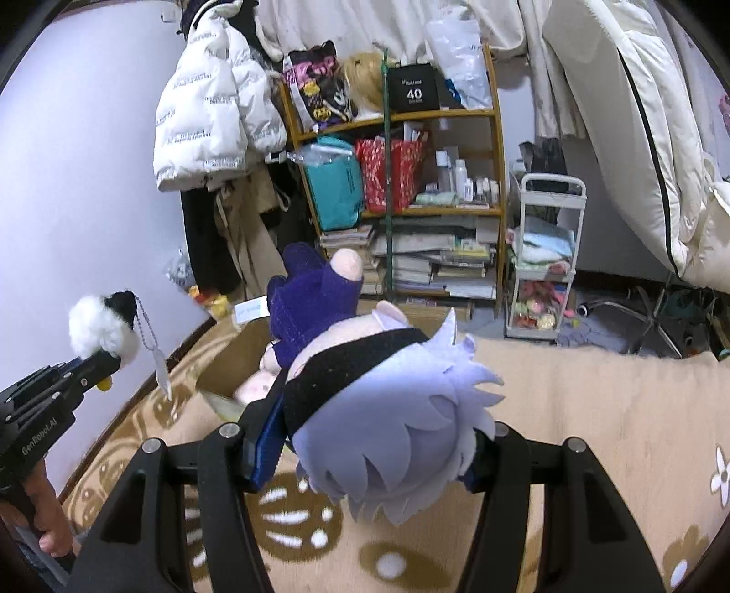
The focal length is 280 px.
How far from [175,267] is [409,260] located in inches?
37.88

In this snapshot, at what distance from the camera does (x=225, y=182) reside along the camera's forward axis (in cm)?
85.4

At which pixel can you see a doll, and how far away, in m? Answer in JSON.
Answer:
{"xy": [388, 411], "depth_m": 0.067}

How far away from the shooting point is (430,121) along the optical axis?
0.875m

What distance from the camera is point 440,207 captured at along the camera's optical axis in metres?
0.871

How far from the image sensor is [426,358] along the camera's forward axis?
76 mm

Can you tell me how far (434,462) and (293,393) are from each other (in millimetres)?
45

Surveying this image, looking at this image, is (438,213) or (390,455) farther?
(438,213)

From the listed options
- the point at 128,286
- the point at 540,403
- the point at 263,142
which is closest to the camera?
the point at 540,403

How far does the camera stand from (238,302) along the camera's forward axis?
1108 millimetres

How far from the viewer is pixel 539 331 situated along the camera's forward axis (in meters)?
0.837

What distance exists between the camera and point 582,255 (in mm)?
975

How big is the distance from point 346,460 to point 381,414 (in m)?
0.015

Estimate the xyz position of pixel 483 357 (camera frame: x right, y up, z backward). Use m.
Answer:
(0.169, -0.077, -0.367)

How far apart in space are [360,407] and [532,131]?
118.2 cm

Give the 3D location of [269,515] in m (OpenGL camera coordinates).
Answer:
(-0.102, -0.229, -0.225)

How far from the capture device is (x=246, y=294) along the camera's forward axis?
3.712ft

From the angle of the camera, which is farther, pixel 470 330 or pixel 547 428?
pixel 470 330
